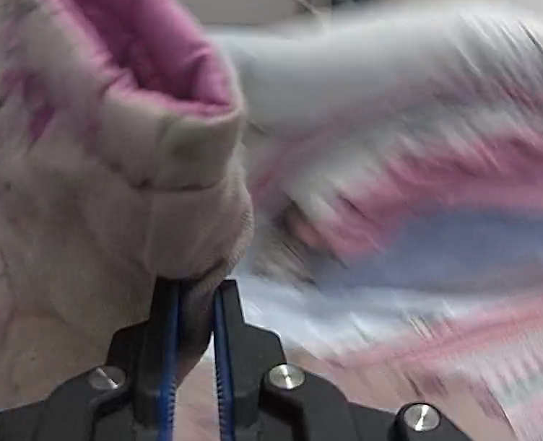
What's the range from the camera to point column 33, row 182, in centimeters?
Roughly 10.3 centimeters
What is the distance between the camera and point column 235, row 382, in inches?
Roughly 3.1 inches
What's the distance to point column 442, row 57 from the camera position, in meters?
Roughly 0.556 meters
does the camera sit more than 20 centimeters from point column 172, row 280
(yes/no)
No
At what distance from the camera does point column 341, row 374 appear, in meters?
Roughly 0.457 meters
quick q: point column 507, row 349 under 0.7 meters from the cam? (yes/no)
Yes
